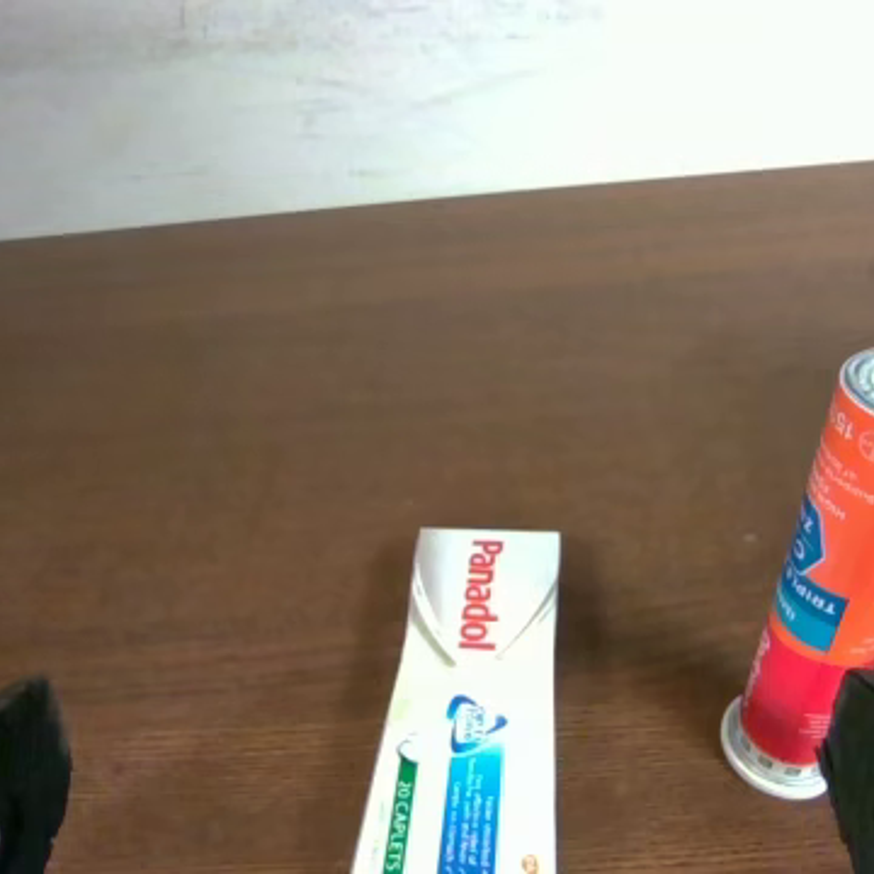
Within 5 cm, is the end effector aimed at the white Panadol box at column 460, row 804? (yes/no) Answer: no
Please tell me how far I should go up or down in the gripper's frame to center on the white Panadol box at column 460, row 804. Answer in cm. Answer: 10.3 cm down
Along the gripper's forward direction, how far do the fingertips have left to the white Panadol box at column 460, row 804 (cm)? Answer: about 7.1 cm
